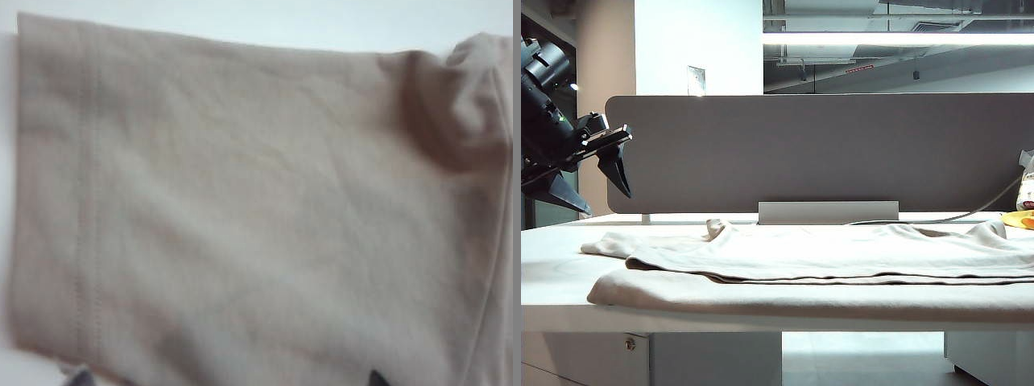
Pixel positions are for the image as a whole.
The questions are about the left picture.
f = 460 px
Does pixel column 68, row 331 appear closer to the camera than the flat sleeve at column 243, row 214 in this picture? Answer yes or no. Yes.
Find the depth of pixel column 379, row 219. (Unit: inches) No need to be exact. 8 inches.
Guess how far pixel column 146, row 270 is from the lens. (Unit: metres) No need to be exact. That's 0.17 metres.
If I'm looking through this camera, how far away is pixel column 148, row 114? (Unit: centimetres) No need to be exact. Close to 18 centimetres.
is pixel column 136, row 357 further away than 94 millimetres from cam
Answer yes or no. Yes.
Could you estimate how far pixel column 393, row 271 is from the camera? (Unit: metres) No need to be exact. 0.21 metres, roughly.
